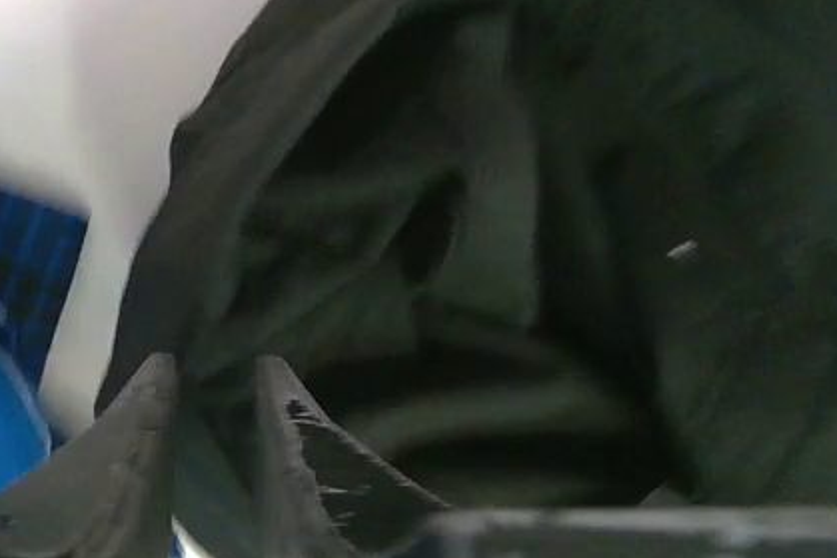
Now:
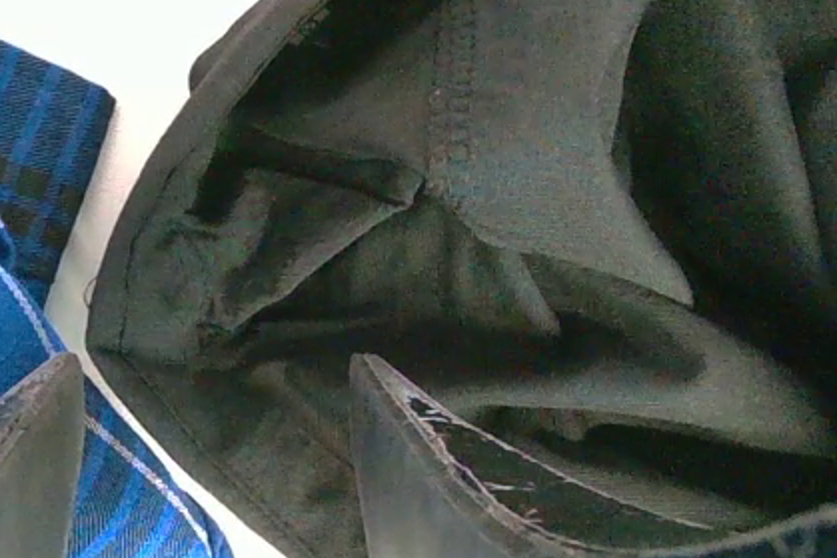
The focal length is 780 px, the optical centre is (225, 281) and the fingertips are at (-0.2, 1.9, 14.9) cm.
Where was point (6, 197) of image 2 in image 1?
[11, 295]
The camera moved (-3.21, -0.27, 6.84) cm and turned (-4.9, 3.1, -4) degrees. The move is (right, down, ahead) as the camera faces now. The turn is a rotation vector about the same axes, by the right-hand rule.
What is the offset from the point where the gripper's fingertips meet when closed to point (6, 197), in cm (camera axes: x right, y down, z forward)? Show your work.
Same point in image 1: (11, 295)
Lens distortion: small
Without the rotation = (11, 295) rotated by (4.9, -3.1, 4) degrees = (-34, 211)
Shift in x = -34 - 6 = -40 px
Pixels from centre = -34 - 225 = -259 px
Depth = (focal length * move right - pixels from centre * move ahead) / shift = (780 * (-3.21) - (-259) * 6.84) / (-40) = (-2503.8 - (-1771.56)) / (-40) = -732.24 / (-40) = 18.3 cm
Right of the camera = (x - centre x) * depth / focal length = (6 - 225) * 18.3 / 780 = -5.1 cm
Down from the camera = (y - centre y) * depth / focal length = (197 - 281) * 18.3 / 780 = -2.0 cm
Offset = (right, down, depth) - fingertips = (-5.1, -2.0, 18.3) - (-0.2, 1.9, 14.9) = (-4.9, -3.9, 3.4) cm
Between the fingers? no
